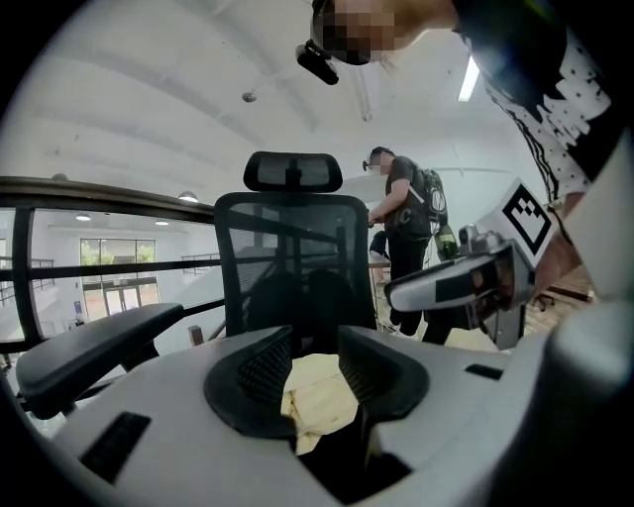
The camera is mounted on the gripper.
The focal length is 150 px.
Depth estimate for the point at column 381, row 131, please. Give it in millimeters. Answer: 2180 mm
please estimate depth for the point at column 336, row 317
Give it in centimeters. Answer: 43.7 cm
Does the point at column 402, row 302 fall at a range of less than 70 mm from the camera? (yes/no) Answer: No
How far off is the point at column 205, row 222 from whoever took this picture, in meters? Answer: 0.525 m
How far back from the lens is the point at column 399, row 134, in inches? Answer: 81.5 in
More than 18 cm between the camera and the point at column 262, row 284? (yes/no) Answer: Yes
